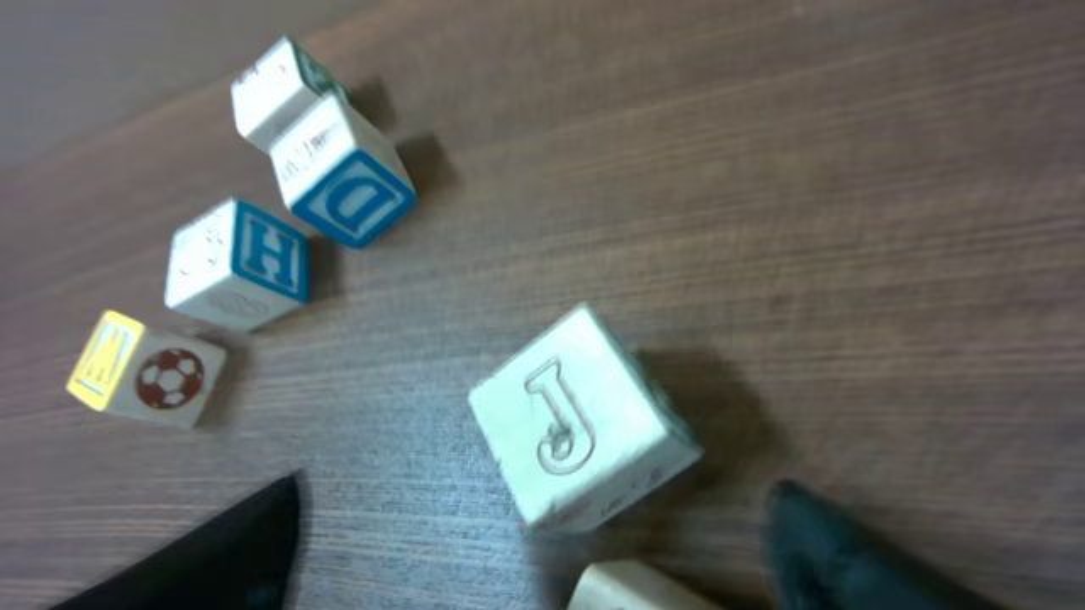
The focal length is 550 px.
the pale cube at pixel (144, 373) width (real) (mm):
29
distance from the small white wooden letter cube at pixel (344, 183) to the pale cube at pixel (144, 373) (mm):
92
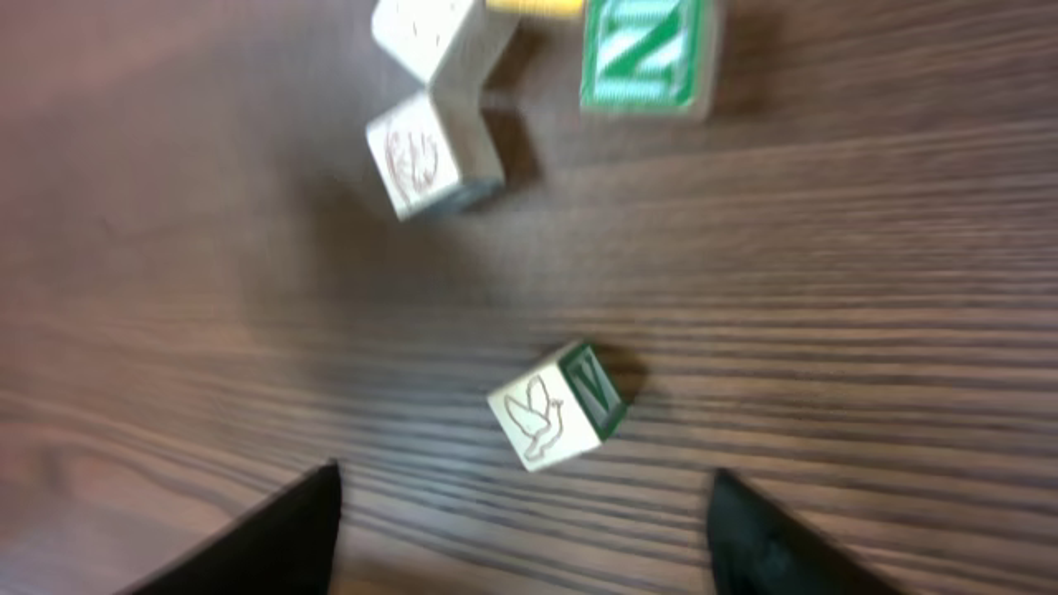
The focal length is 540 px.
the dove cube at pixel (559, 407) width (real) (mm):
39
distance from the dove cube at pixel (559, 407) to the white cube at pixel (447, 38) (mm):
115
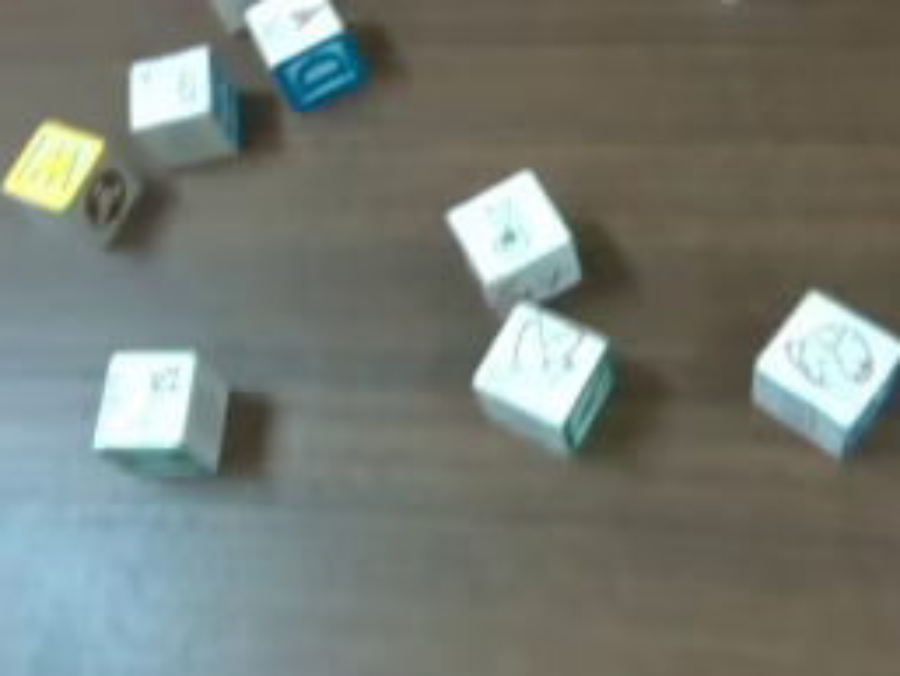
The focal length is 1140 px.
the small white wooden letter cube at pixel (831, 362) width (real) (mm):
33
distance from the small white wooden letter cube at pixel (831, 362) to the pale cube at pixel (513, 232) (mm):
99
